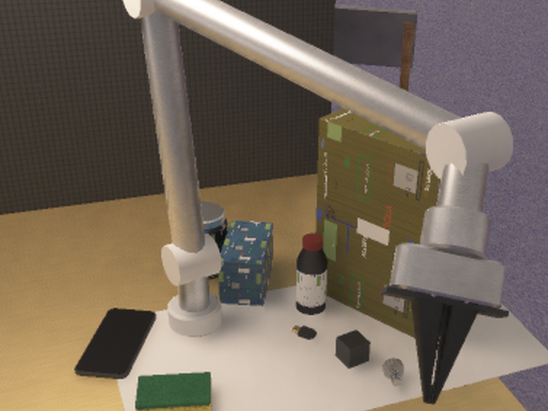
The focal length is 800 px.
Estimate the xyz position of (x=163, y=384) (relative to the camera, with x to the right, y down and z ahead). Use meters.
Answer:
(-0.142, 0.231, 1.037)

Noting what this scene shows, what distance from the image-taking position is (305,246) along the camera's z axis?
1.17 meters

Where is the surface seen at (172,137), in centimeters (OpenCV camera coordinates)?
(-12.9, -8.6, 105.8)

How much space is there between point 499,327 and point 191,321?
46.2cm

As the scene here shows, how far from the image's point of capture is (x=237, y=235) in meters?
1.27

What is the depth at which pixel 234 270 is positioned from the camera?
1208 millimetres

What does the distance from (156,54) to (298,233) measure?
0.51 m

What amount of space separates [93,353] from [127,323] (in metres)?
0.08

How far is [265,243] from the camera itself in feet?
4.10

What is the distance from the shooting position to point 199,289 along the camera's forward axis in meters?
1.15

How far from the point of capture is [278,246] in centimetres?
139.5

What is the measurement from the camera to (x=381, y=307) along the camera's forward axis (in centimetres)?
118.1

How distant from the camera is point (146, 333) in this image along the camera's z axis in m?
1.16

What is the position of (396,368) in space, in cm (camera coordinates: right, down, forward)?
(16.6, 22.3, 106.7)

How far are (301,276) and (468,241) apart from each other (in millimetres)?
488

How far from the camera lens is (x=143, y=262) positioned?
1.35 metres
